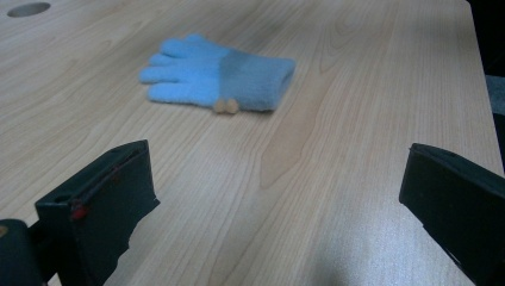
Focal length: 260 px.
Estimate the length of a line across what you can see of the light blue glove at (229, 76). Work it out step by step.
Physical size: about 12.4 cm
Endpoints: (150, 63), (287, 86)
Apparent size = sqrt((287 - 150)^2 + (86 - 63)^2) = 139 px
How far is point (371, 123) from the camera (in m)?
0.184
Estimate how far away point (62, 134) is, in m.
0.183
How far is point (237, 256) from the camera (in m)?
0.124
